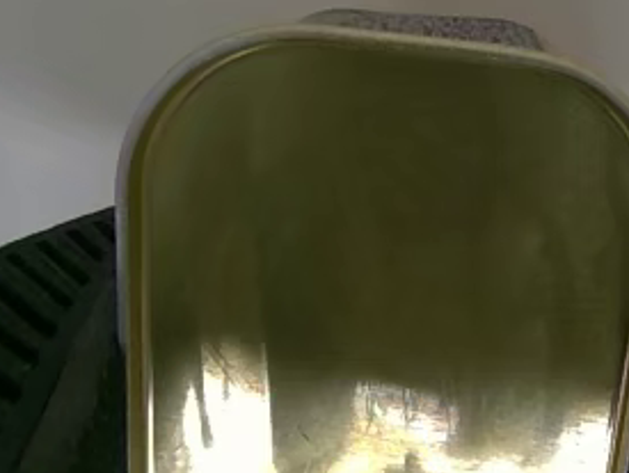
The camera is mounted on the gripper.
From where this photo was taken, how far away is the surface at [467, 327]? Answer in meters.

0.095 m

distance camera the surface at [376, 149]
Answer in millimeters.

92 mm

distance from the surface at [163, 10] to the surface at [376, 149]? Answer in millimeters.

77 mm

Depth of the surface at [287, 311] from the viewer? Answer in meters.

0.097 m

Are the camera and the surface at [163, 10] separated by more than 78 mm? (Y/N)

Y

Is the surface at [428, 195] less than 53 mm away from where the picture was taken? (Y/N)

N

